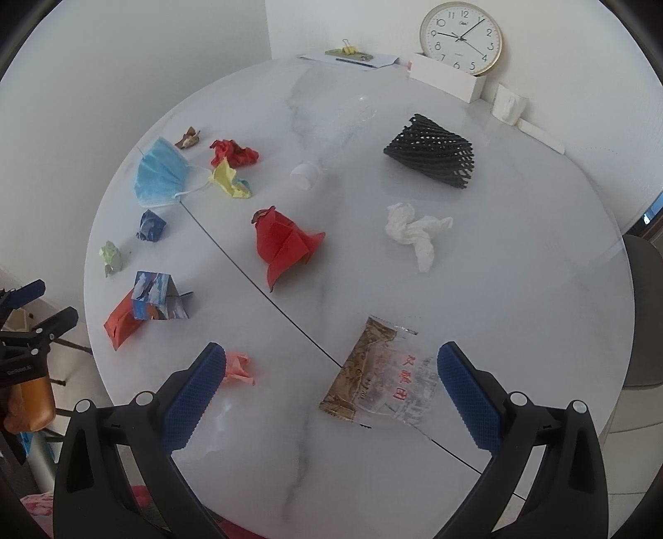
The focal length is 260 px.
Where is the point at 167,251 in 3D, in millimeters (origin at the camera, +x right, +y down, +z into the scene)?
(-217, -29, 289)

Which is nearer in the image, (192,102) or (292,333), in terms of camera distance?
(292,333)

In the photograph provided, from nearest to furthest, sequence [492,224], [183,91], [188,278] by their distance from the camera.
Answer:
[188,278], [492,224], [183,91]

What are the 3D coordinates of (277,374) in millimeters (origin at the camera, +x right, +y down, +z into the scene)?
(-51, 95, 224)

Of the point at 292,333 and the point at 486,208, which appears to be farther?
the point at 486,208

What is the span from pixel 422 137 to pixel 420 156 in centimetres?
3.0

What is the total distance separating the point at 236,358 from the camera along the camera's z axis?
20.9 cm

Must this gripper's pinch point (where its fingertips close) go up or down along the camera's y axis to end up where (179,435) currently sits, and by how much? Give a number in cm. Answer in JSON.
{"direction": "down", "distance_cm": 1.8}

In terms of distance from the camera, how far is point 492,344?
23.1 cm

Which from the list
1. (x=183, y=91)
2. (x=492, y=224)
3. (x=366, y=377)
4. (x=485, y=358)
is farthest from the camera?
(x=183, y=91)

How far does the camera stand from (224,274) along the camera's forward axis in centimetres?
27.2

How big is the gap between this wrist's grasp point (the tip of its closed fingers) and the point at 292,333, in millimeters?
122

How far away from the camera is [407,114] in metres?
0.434

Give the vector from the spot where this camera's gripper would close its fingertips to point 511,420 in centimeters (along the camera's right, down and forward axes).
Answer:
(5.6, 1.0, -7.4)

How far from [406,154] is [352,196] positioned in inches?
4.21

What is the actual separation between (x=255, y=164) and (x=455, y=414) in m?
0.417

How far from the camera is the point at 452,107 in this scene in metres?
0.469

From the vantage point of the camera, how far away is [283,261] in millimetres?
247

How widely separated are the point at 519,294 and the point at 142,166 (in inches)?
22.00

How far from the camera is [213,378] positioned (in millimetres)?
95

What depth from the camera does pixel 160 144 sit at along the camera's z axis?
0.297 metres

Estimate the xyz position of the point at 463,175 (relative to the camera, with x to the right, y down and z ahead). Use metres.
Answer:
(0.188, -0.139, 0.311)

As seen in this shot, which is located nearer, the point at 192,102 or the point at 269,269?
the point at 269,269

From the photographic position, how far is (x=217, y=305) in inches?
10.05

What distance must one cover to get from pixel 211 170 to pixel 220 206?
93 mm

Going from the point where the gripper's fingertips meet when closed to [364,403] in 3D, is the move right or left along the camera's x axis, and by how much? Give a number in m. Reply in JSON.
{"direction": "right", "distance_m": 0.026}

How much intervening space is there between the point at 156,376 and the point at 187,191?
0.258 m
